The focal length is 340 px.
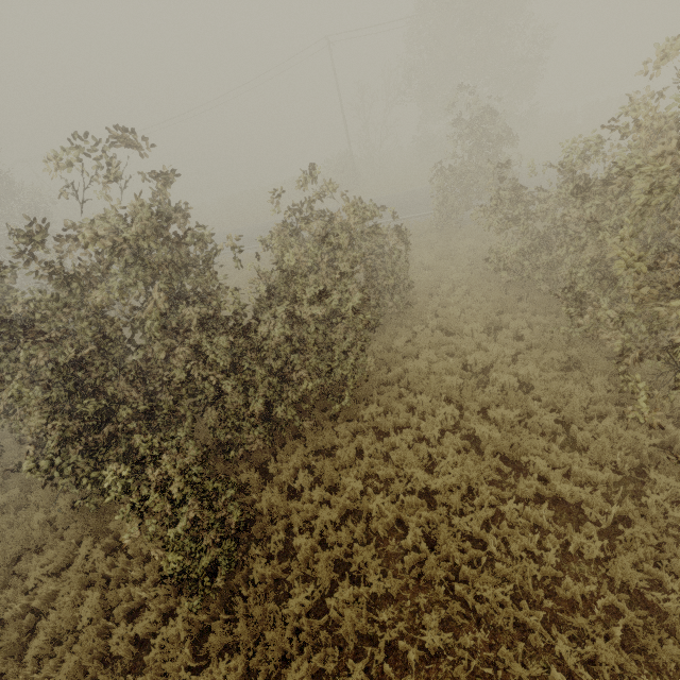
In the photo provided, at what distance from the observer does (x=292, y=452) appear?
345 inches

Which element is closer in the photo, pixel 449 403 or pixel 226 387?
pixel 226 387

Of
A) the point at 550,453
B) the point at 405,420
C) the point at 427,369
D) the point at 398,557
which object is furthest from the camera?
the point at 427,369

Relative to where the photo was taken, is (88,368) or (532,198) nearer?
(88,368)

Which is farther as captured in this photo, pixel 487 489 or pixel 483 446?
pixel 483 446

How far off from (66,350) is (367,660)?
294 inches

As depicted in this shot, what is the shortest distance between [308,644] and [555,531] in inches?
184

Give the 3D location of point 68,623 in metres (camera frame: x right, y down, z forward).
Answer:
(-5.24, 5.47, 6.57)

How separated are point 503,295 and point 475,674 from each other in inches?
391

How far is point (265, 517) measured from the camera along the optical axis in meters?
7.52

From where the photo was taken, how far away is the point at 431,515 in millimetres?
6613

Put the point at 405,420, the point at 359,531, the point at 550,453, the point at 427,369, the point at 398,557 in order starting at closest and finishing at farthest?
the point at 398,557 → the point at 359,531 → the point at 550,453 → the point at 405,420 → the point at 427,369

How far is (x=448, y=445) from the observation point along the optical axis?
7758 millimetres

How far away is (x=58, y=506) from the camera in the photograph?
8.98m

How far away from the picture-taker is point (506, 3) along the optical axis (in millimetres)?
22672

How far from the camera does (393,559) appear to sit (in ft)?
20.9

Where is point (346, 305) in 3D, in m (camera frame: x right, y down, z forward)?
(0.16, -0.80, 7.88)

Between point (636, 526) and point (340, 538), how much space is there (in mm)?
4897

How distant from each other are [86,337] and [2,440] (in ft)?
31.8
